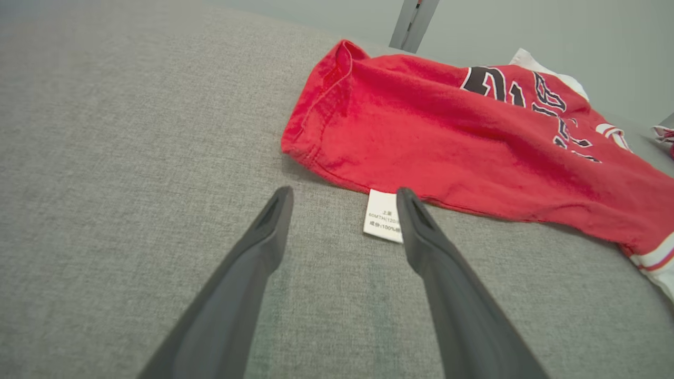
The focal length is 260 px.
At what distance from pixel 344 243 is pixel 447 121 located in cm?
13.8

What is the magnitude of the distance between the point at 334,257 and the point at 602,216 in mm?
205

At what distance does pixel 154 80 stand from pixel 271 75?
0.296ft

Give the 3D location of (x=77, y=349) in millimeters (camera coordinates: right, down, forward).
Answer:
(-101, 66, 92)

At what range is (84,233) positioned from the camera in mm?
115

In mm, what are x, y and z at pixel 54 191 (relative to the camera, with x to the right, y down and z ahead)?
(-143, 5, 122)

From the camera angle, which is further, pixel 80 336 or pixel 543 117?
pixel 543 117

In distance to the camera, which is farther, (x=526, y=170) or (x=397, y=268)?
(x=526, y=170)

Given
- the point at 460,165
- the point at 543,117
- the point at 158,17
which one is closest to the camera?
the point at 460,165

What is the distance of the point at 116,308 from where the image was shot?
103 mm

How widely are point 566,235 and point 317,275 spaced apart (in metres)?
0.19

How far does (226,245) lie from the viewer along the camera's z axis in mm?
127

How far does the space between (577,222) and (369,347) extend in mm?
177

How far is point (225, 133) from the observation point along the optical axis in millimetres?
170

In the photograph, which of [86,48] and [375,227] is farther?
[86,48]

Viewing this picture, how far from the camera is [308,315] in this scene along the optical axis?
118 millimetres

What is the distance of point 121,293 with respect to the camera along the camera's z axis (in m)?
0.11

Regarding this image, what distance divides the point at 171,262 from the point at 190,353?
0.08 meters

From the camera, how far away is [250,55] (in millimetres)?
241

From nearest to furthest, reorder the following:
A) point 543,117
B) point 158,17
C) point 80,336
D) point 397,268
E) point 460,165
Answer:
point 80,336 < point 397,268 < point 460,165 < point 543,117 < point 158,17

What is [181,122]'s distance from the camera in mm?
168

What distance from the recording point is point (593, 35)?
2.045ft

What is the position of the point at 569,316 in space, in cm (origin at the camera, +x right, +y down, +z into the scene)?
(13.9, 8.1, 14.6)
